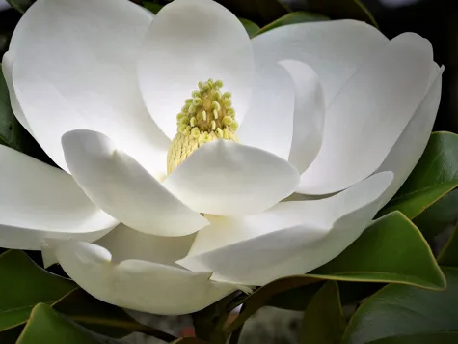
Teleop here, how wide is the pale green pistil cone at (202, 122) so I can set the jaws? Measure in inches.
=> around 1 in
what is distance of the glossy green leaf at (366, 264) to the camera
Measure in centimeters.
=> around 39 cm
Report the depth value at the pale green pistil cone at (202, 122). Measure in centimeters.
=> around 44 cm
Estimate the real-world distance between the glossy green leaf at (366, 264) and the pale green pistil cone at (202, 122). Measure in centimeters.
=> around 10 cm
